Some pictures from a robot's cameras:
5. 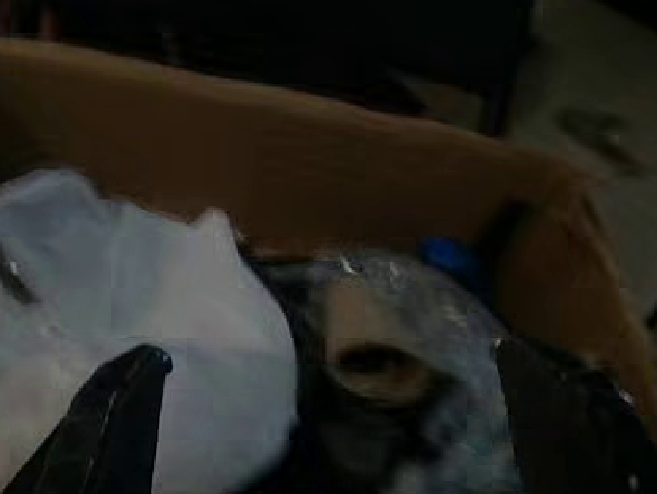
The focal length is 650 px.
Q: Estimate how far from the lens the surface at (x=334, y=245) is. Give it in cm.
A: Depth: 50.4 cm.
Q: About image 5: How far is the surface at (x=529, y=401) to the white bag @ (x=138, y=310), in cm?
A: Roughly 25.6 cm in a straight line.
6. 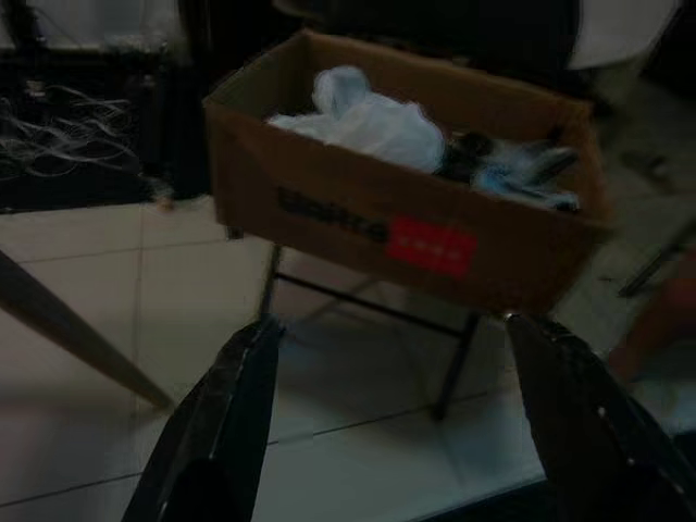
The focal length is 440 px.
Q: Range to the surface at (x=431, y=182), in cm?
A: It's about 44.8 cm away.
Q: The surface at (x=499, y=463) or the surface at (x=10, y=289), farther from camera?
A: The more distant is the surface at (x=499, y=463).
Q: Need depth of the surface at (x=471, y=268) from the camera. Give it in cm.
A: 50.8 cm from the camera.
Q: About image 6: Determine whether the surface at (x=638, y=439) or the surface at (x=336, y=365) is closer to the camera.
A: The surface at (x=638, y=439), by the look of it.
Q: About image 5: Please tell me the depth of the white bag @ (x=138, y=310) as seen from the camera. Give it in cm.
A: Roughly 32.5 cm.
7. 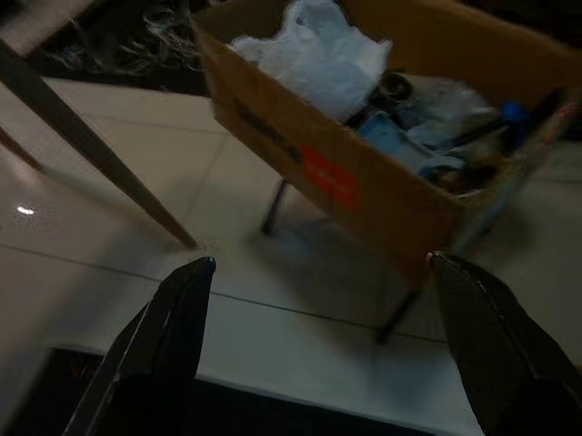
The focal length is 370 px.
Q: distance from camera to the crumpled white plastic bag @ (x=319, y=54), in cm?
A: Its depth is about 47.5 cm.
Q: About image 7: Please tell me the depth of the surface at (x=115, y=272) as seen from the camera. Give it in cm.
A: About 90.9 cm.
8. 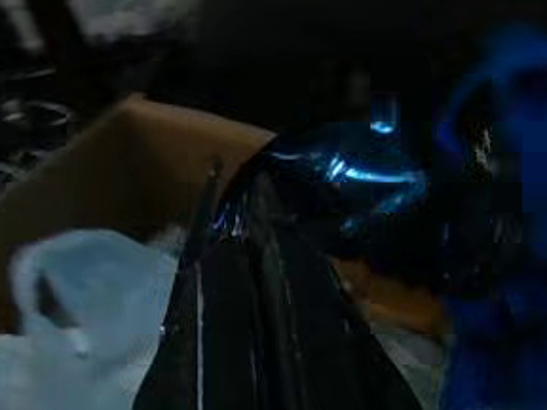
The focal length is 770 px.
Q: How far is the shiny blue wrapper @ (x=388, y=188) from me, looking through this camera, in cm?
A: It's roughly 14.5 cm from the lens.
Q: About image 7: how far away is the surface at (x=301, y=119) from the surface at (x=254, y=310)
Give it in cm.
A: About 50.1 cm, straight-line.
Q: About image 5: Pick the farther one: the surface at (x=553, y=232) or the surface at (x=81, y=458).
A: The surface at (x=553, y=232) is the more distant one.
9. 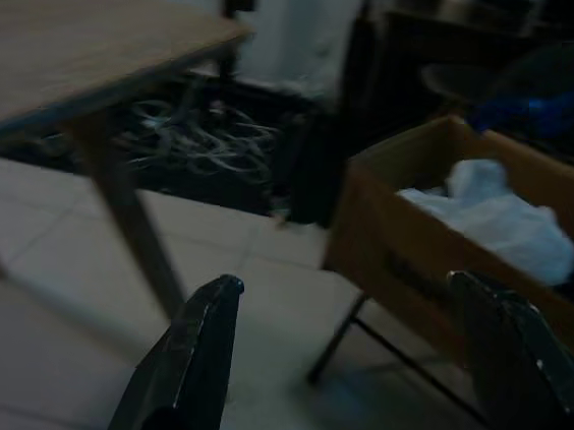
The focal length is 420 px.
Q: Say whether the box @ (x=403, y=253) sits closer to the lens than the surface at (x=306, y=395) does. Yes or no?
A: yes
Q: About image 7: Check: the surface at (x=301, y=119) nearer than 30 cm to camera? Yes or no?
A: no
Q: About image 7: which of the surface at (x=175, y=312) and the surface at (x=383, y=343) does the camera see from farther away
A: The surface at (x=383, y=343) is farther.
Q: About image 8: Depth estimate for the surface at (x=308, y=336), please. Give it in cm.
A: Around 7.9 cm.
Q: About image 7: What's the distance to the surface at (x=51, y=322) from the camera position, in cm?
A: The camera is 84.6 cm from the surface at (x=51, y=322).
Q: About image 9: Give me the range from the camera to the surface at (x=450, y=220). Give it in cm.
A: The depth is 52.3 cm.
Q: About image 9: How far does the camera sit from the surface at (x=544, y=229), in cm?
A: The surface at (x=544, y=229) sits about 46.4 cm away.
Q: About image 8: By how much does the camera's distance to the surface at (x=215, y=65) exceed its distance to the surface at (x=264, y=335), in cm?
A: 66.9 cm behind.
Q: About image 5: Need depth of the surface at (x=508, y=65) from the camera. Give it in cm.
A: Depth: 54.7 cm.
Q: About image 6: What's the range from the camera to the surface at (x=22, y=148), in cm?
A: It's roughly 129.8 cm from the lens.
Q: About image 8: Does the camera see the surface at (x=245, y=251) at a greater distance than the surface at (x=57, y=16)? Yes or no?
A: no
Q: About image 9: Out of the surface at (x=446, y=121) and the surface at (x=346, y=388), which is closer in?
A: The nearer one is the surface at (x=446, y=121).
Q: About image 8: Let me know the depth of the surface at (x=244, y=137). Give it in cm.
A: About 61.5 cm from the camera.
